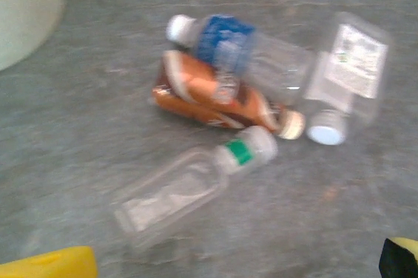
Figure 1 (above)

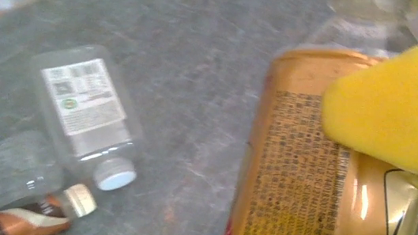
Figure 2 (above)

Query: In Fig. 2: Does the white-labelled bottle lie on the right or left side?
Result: left
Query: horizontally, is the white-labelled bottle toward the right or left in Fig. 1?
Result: right
